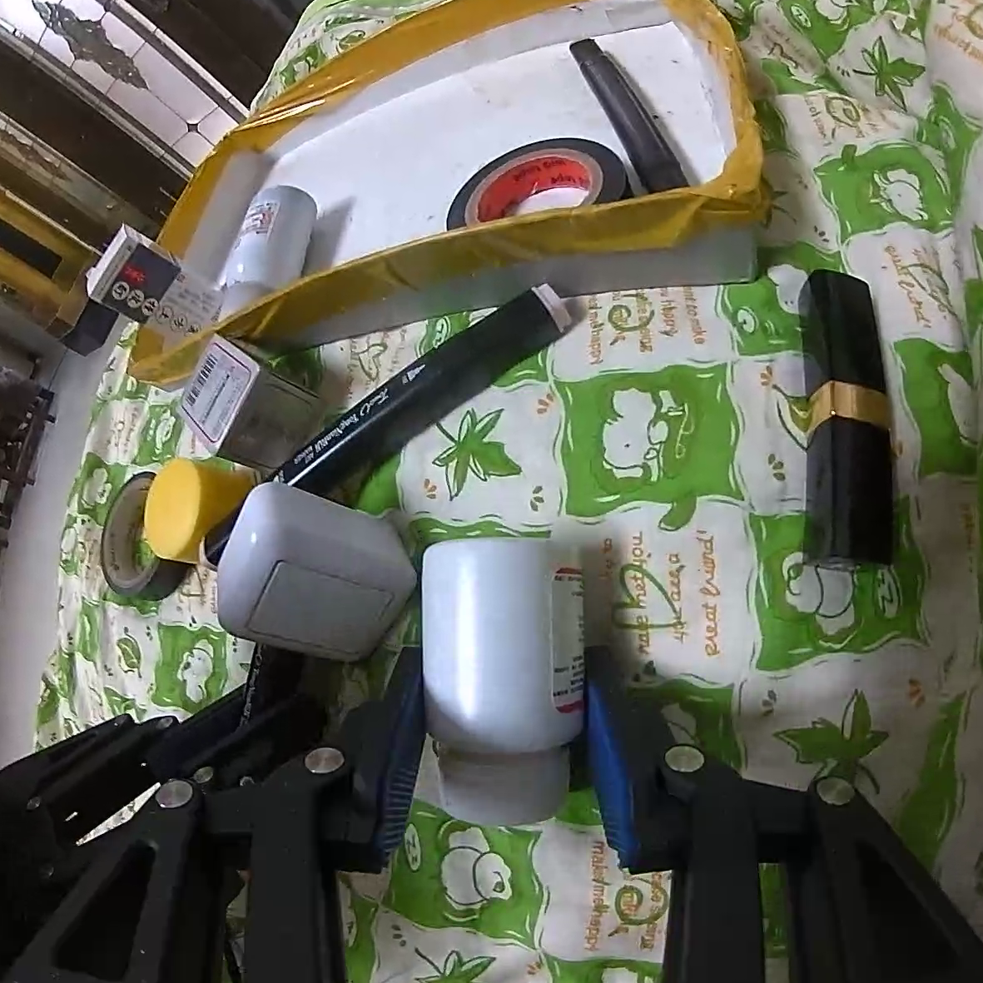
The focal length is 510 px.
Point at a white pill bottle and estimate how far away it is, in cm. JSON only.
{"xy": [497, 633], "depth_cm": 9.8}
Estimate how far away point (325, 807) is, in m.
0.069
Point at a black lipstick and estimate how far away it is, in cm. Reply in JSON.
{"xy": [844, 417], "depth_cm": 9.3}
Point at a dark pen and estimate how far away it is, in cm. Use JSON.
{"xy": [632, 117], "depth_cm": 13.1}
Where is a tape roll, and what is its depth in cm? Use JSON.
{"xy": [539, 185], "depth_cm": 15.1}
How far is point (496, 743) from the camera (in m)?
0.095
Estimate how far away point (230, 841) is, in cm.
6.2
